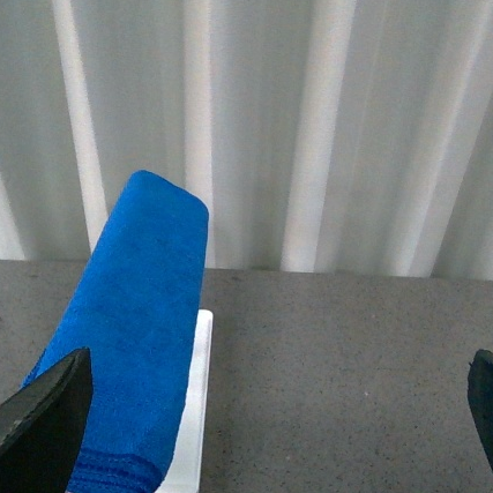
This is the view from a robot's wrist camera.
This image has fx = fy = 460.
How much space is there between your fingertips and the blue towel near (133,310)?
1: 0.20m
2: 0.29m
1: 0.20m

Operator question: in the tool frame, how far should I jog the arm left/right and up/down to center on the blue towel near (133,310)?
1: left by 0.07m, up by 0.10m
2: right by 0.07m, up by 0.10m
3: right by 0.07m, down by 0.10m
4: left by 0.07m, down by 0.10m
4: left by 0.07m, down by 0.10m

